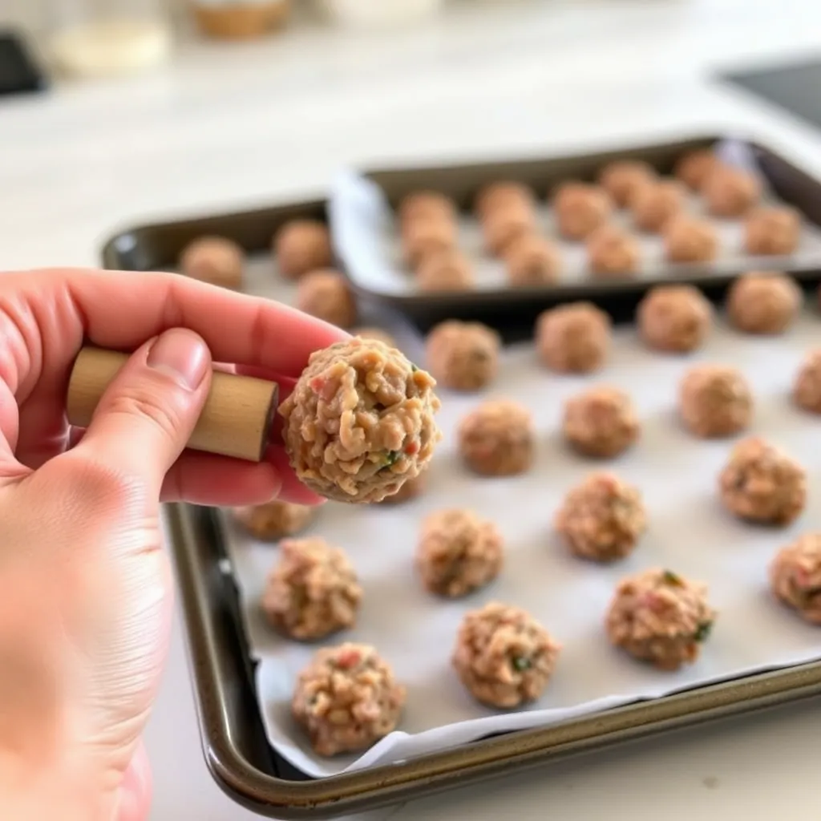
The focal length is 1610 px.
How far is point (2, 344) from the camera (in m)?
0.413
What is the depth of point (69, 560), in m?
0.359
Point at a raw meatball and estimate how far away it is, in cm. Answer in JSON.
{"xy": [360, 420], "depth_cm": 39.2}
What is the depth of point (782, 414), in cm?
58.7
